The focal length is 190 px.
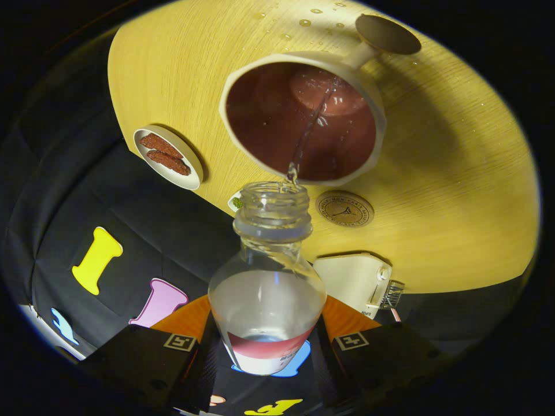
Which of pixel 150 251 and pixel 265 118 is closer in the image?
pixel 265 118

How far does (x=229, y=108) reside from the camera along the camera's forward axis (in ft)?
0.31

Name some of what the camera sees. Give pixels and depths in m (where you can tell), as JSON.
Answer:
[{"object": "clear plastic bottle", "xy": [267, 300]}, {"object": "wooden bench", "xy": [459, 190]}, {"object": "round brown coaster", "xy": [344, 208], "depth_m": 0.287}]

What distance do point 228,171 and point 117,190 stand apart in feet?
1.96

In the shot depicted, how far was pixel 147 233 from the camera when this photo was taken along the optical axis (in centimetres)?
56.3

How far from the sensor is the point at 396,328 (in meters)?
0.06

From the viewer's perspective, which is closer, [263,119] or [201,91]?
[263,119]

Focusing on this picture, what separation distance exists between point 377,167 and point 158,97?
0.35 metres

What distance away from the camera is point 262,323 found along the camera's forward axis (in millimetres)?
77

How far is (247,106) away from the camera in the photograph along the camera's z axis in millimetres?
106

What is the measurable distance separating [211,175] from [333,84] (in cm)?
34.5

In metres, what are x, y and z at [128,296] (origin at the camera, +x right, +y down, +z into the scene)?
(-0.545, 0.367, 0.458)

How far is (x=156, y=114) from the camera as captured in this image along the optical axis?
25.8 cm

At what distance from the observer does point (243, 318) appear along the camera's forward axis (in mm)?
78

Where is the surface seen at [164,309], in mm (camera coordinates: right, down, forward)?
(-397, 412, 487)

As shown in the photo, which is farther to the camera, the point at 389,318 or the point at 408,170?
the point at 389,318

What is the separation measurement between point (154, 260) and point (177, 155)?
0.45 metres

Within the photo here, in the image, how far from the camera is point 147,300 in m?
0.48
